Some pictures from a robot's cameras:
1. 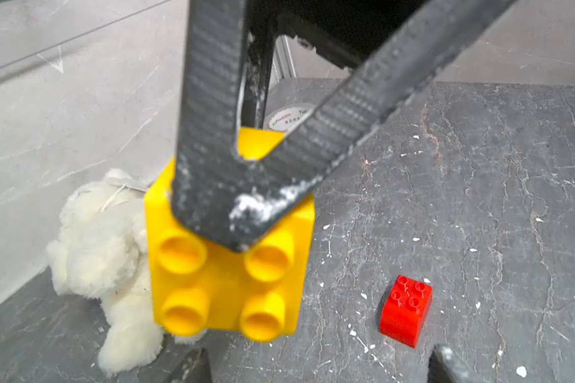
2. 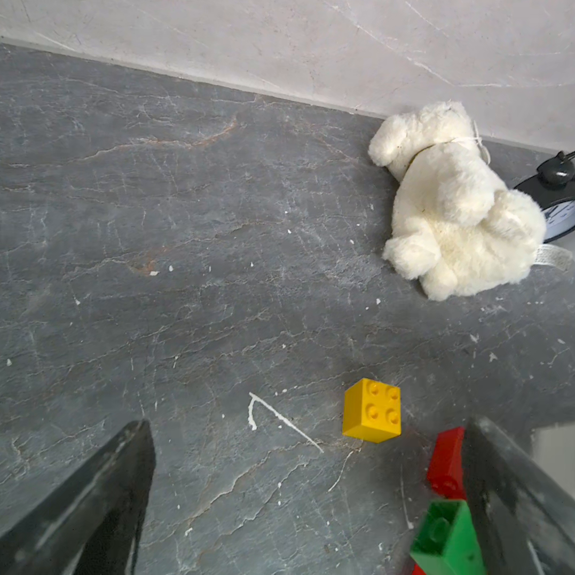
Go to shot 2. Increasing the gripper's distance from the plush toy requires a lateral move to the left.
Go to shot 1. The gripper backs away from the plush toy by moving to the right.
